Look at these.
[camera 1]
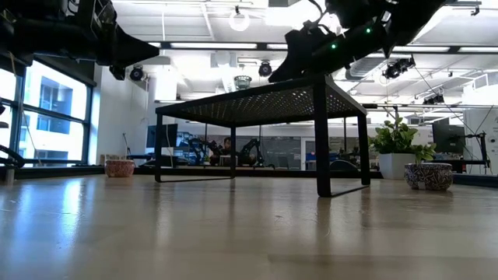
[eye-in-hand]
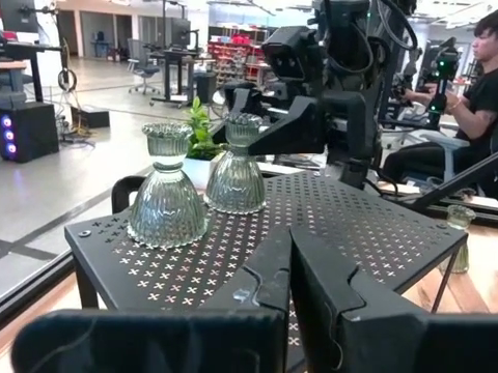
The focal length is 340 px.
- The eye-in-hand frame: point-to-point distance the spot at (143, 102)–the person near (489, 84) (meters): 4.48
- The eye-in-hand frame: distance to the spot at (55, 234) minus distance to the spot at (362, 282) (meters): 2.27
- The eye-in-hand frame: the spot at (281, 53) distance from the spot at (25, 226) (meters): 2.67
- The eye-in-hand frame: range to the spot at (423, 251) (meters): 0.31
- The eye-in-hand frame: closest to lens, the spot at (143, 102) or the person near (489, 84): person near (489, 84)
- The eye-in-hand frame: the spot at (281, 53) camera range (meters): 0.34
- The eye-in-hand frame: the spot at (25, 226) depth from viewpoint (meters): 2.42
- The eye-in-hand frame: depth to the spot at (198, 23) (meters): 4.51
